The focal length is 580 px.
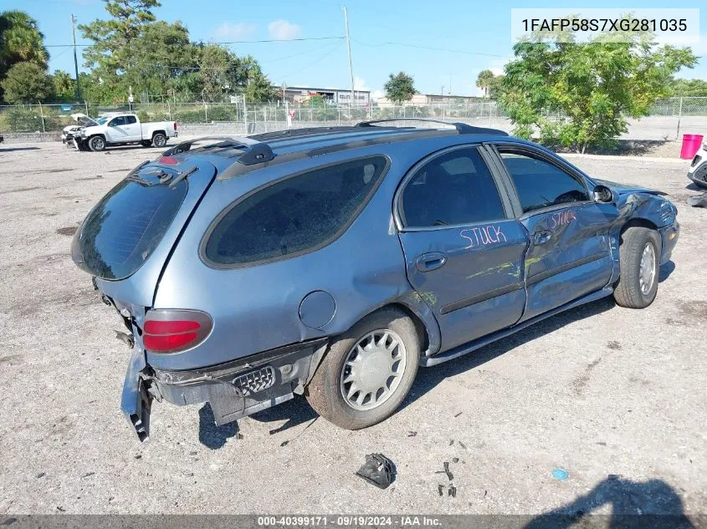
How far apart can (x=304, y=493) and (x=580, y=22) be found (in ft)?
61.8

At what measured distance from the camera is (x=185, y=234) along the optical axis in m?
2.80

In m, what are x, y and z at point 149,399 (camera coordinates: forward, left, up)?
(3.09, 1.09, -0.72)

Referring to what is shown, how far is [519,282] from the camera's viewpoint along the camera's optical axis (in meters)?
3.94

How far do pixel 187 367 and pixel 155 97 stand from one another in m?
47.1

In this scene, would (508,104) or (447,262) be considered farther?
(508,104)

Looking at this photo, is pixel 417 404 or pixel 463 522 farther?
pixel 417 404

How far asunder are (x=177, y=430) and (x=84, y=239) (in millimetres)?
1284

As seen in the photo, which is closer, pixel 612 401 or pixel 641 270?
pixel 612 401

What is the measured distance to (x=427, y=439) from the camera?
10.9 feet

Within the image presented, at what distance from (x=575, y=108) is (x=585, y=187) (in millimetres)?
15664

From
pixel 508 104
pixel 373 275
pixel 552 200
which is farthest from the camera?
pixel 508 104

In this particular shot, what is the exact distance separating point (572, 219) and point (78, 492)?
3.64 meters

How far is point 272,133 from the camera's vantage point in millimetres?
4422

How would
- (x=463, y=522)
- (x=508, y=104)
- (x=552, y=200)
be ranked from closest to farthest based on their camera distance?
(x=463, y=522) < (x=552, y=200) < (x=508, y=104)

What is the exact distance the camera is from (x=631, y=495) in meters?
2.82

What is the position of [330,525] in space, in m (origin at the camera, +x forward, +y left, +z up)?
(2.71, 0.11, -1.22)

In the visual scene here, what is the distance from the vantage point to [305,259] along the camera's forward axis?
2.98m

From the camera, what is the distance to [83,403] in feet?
12.7

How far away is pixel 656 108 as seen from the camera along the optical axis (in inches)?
1329

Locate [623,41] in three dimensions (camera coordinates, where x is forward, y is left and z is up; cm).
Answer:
(1734, -807, 667)

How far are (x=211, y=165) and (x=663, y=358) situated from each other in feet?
11.2

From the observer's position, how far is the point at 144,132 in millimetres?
29625
